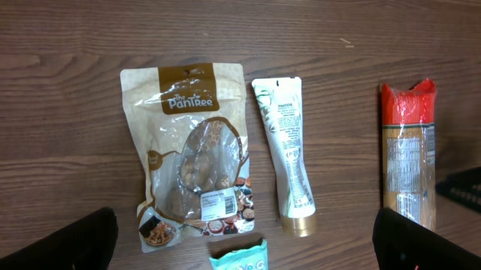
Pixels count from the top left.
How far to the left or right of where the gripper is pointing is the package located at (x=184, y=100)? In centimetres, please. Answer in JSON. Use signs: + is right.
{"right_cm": -6.9}
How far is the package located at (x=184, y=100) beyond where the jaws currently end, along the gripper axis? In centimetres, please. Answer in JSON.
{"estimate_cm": 21.4}
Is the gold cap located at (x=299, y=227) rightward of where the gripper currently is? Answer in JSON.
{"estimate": true}
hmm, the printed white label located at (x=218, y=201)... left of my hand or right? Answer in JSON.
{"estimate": "left"}
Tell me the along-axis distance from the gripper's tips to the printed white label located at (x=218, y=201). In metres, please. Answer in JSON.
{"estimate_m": 0.174}
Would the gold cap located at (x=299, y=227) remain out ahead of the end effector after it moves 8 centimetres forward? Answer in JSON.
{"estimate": true}
